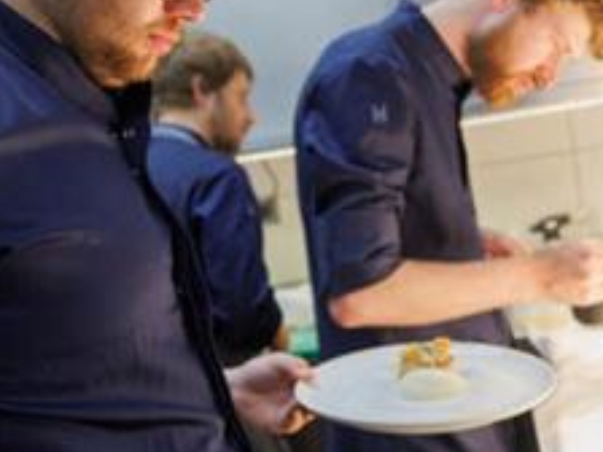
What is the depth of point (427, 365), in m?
1.26
